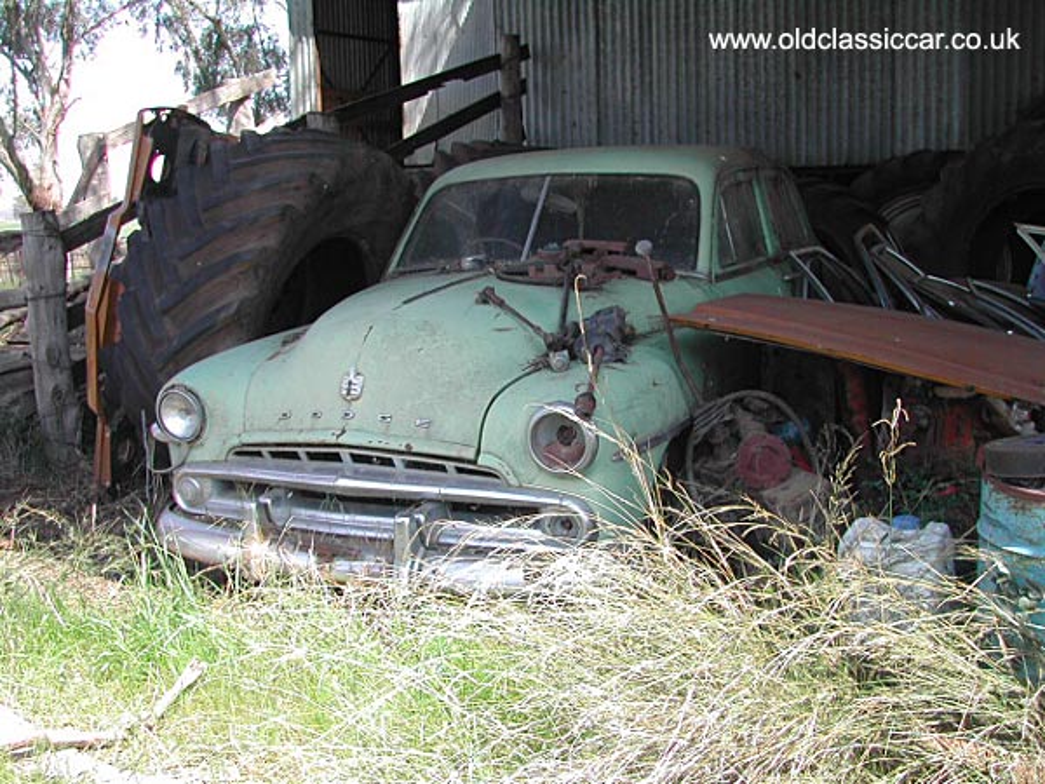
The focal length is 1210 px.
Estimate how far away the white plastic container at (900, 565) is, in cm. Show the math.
Endpoints: (838, 559), (954, 559)
Physical span: about 32.9 cm
Apparent span = 954 - 838 = 116 px
Depth = focal length * physical span / apparent span = 1210 * 32.9 / 116 = 343.2 cm
